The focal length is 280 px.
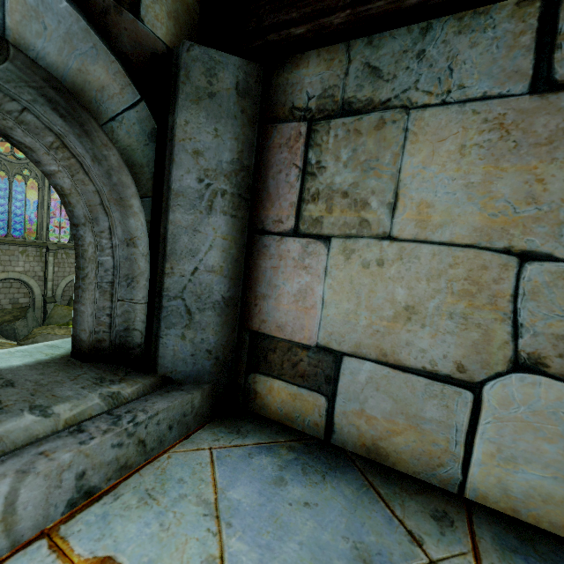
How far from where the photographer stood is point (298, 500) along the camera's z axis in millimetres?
796

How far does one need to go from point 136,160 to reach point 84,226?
0.31m

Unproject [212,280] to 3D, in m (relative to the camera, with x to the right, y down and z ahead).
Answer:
(-0.27, -0.01, 1.10)

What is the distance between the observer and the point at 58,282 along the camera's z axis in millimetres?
24625

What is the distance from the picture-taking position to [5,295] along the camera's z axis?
2178 centimetres

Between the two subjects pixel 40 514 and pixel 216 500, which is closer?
pixel 40 514

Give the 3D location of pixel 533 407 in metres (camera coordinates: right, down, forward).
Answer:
(0.71, 0.35, 0.80)

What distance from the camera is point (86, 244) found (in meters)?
1.06

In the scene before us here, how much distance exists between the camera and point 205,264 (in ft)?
3.55

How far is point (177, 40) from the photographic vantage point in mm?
1155

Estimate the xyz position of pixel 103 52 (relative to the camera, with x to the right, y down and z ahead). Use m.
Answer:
(-0.56, -0.72, 0.88)

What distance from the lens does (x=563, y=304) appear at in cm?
76

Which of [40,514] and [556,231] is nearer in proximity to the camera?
[40,514]

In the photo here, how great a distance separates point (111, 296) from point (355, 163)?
1.05 metres

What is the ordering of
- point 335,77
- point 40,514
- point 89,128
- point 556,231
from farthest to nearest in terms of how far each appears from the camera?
point 335,77 > point 89,128 > point 556,231 > point 40,514

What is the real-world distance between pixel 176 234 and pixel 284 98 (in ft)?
2.28

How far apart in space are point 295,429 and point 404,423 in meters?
0.42

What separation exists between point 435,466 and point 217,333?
0.88 meters

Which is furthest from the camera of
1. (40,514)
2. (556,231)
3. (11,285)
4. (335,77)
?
(11,285)

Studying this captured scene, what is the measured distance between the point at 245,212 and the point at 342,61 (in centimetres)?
65

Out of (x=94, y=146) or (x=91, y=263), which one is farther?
(x=91, y=263)

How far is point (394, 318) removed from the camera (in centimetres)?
96

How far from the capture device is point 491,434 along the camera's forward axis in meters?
0.84
